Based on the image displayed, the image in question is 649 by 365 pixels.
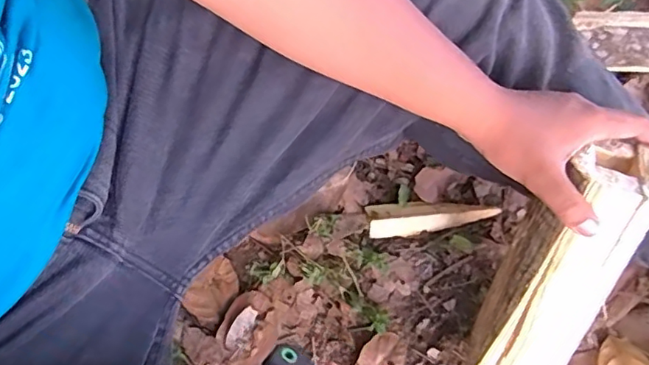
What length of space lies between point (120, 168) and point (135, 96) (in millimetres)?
55

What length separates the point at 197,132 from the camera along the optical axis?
15.76 inches

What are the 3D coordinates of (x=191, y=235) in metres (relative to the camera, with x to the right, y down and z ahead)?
(-0.099, 0.040, 0.404)

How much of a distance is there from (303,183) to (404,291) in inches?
10.17

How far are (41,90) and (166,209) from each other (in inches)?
5.18

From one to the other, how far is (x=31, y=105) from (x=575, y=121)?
378mm

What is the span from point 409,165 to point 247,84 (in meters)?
0.33

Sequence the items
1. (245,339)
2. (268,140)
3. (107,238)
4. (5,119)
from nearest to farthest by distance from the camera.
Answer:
(5,119) → (107,238) → (268,140) → (245,339)

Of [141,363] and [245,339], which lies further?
[245,339]

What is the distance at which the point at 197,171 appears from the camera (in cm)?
40.1

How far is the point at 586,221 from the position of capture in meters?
0.42

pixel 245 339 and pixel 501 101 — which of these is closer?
pixel 501 101

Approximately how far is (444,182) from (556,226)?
24.8 cm

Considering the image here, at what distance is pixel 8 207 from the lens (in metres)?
0.28

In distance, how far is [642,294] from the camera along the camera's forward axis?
0.63 meters

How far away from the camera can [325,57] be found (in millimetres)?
382

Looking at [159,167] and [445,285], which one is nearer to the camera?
[159,167]

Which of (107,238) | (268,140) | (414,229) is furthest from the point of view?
(414,229)

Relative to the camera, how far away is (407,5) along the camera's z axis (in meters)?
0.39

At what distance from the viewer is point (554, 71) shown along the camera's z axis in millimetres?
495

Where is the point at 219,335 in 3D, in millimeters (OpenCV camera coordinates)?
(-118, 170, 604)

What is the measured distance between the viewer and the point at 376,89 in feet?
1.36

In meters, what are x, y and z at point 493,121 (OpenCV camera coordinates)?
(0.128, -0.046, 0.433)
